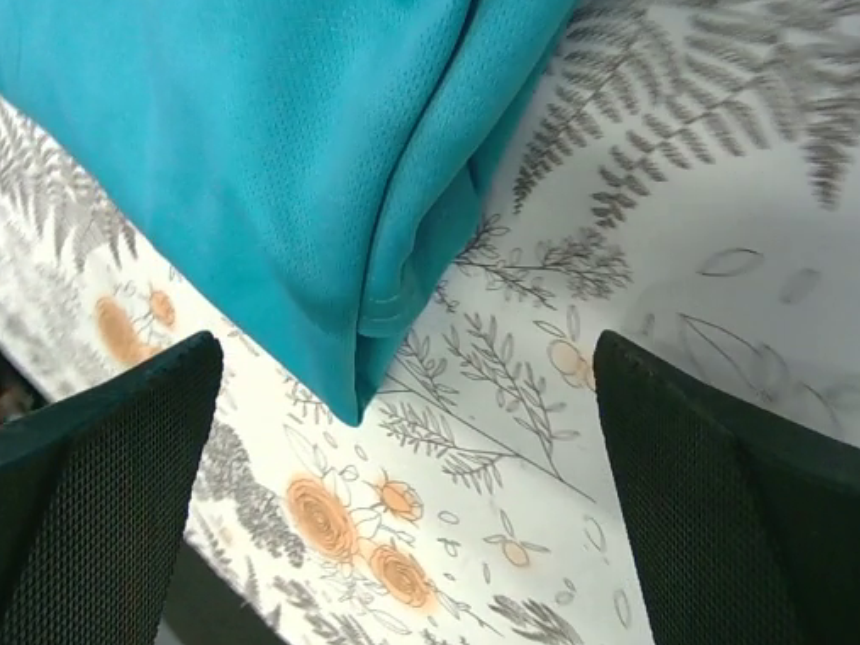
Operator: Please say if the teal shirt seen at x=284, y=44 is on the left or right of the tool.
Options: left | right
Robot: left
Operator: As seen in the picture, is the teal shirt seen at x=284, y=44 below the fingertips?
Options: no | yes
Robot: no
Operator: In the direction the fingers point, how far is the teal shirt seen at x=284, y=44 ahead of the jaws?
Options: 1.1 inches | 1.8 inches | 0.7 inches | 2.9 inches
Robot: 1.8 inches
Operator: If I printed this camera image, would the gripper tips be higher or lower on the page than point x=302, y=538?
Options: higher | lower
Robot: higher
